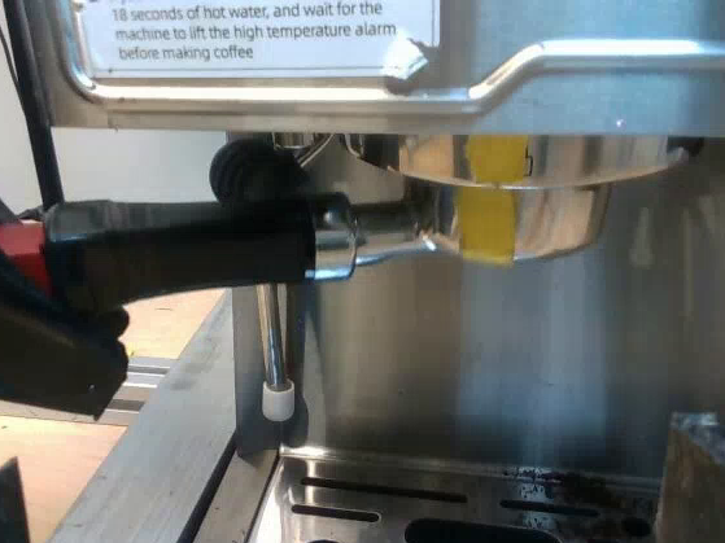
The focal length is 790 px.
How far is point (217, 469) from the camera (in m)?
0.340
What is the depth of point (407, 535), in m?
0.296
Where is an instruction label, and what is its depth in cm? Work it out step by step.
Pixel: (135, 38)
Opposite edges: (84, 38), (437, 38)
Span in the image = 437 − 84 = 353 px
Physical span ≈ 6.8 cm
Depth = focal length × physical span / span in the image = 790 × 6.8 / 353 = 15.2 cm
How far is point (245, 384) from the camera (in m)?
0.332
